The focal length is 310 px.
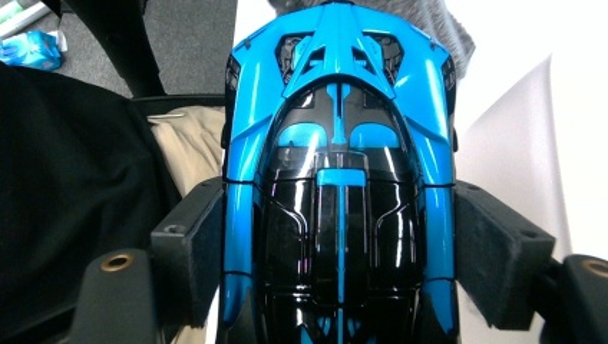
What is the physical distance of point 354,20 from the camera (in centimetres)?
8.5

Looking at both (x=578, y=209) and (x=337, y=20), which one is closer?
(x=337, y=20)

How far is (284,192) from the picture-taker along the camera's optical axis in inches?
3.20

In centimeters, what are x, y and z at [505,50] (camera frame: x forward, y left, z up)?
(30.5, -19.9, 12.0)

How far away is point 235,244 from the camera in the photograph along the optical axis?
8.0 centimetres

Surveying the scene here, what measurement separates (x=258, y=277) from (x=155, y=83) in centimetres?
52.8

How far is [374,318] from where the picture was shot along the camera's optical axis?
77 mm

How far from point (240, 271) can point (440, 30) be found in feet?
0.828

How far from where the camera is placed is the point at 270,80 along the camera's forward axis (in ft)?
0.278

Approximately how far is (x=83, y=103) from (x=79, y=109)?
1.3 centimetres

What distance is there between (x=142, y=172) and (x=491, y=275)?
1.108 feet

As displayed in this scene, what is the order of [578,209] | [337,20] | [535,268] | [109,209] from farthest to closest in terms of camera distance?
[109,209]
[578,209]
[337,20]
[535,268]

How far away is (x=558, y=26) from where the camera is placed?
0.313m

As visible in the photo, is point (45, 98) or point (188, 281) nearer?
point (188, 281)

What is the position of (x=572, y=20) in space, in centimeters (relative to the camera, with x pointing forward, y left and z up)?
(31.5, -27.3, 15.4)

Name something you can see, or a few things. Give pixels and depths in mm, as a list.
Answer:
- toy car (342, 178): 79 mm

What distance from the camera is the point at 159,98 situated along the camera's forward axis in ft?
1.634

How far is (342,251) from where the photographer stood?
0.250ft
